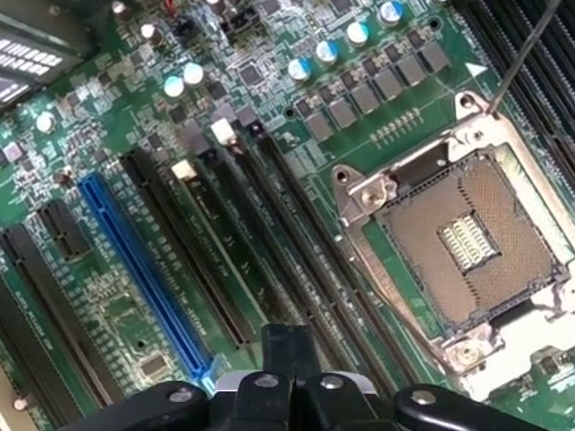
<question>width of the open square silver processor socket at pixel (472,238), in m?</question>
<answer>About 0.079m</answer>
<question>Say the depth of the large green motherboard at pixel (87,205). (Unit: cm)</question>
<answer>About 20.8cm</answer>
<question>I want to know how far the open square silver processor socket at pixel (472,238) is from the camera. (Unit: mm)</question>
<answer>About 204mm</answer>
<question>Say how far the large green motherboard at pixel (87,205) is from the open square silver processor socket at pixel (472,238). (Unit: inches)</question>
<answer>About 6.0in</answer>
